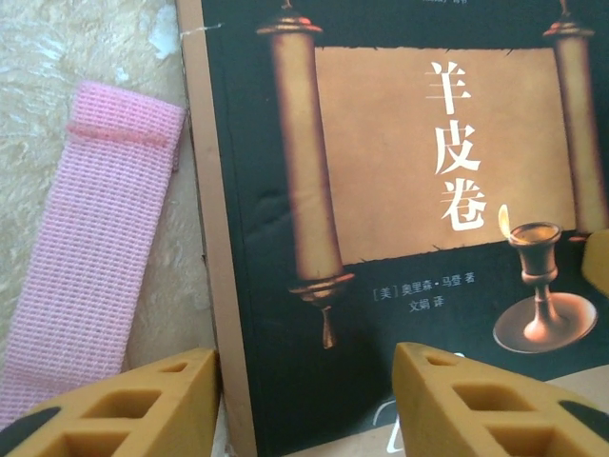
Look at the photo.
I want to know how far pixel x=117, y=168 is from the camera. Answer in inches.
3.8
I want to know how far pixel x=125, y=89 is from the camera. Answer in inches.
3.9
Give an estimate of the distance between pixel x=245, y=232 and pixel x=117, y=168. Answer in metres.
0.038
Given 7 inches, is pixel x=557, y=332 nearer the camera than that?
yes
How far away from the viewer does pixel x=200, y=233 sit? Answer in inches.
4.0
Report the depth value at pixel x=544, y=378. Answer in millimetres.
110
